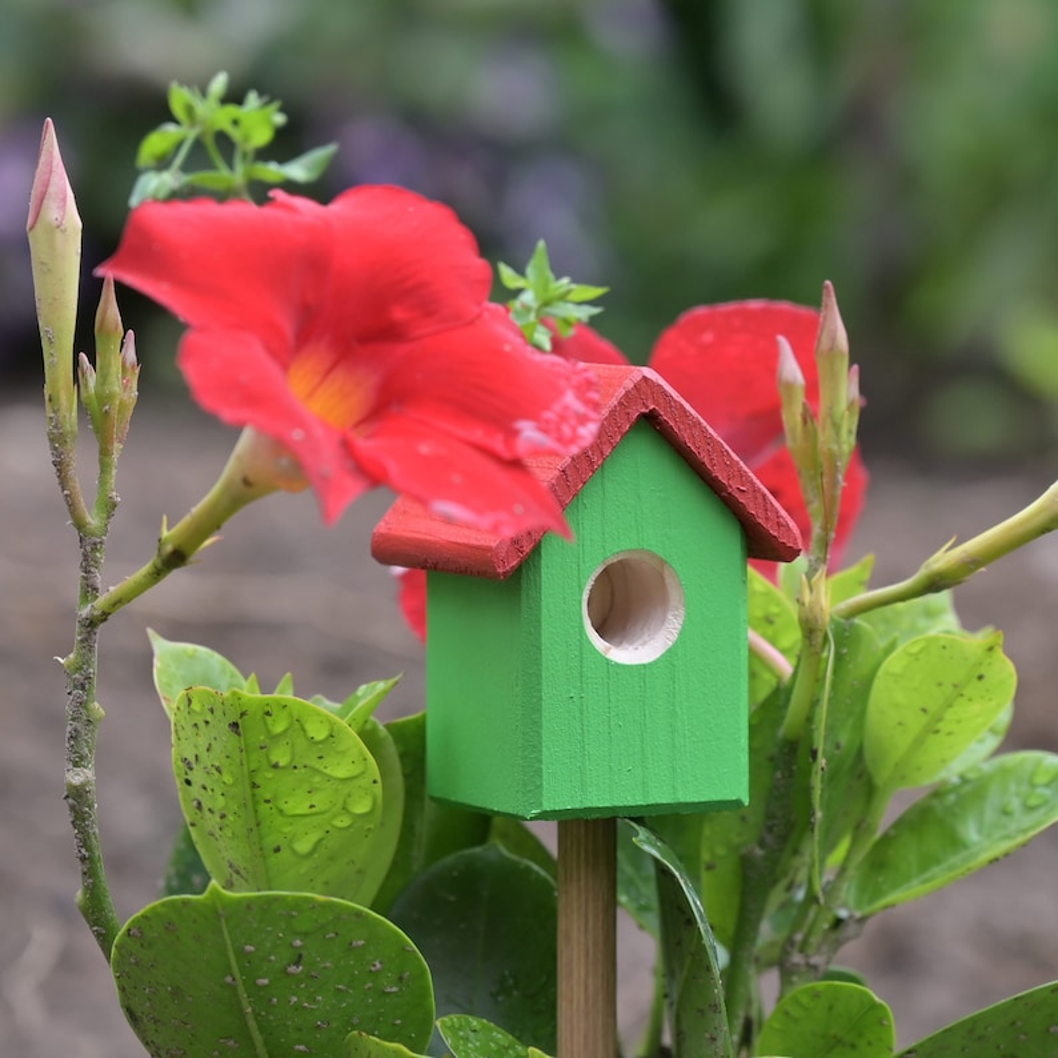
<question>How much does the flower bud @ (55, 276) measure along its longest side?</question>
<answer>Somewhere around 4.8 centimetres.</answer>
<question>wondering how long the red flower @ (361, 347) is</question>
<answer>I'd put the red flower @ (361, 347) at 7.3 centimetres.</answer>
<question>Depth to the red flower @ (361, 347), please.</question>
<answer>Maybe 35.2 centimetres.</answer>
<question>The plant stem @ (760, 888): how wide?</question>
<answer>I'd estimate 0.5 centimetres.</answer>
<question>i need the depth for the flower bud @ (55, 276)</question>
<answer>Close to 35.2 centimetres.</answer>
